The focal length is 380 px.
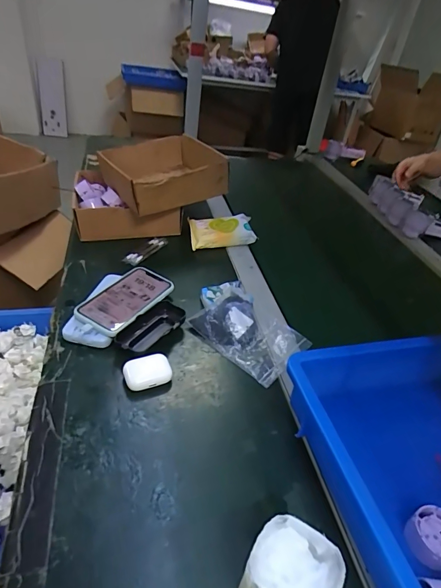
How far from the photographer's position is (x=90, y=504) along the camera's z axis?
1.196 feet

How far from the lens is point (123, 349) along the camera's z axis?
49.8 centimetres

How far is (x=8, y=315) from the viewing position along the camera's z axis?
2.706 feet

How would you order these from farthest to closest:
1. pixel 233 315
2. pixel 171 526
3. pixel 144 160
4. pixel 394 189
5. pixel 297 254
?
pixel 297 254
pixel 394 189
pixel 144 160
pixel 233 315
pixel 171 526

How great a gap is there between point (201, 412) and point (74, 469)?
0.150 meters

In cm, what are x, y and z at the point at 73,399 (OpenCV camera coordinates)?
(-17.9, 12.8, 45.8)

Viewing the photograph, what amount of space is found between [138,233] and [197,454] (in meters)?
0.482

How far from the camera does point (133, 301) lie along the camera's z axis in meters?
0.573

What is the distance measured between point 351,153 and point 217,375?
1.242 meters

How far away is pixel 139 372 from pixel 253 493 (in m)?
0.195

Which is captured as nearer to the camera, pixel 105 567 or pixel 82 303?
pixel 105 567

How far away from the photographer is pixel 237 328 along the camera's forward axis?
57.1cm

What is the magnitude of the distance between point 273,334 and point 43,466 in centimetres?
34.1

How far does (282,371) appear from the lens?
1.713 feet

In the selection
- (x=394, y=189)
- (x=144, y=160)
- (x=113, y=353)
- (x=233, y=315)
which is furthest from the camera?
(x=394, y=189)

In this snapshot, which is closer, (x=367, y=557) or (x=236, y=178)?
(x=367, y=557)

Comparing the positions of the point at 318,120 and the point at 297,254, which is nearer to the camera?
the point at 318,120

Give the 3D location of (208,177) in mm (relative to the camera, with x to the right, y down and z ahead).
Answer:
(-23, -224, 723)

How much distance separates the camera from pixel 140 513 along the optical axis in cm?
36.4

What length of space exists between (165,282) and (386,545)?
1.465 ft

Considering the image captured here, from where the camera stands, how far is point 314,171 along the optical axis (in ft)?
4.800

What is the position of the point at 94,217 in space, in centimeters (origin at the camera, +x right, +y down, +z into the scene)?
(-24.4, -14.8, 72.9)

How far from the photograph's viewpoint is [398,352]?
0.485m
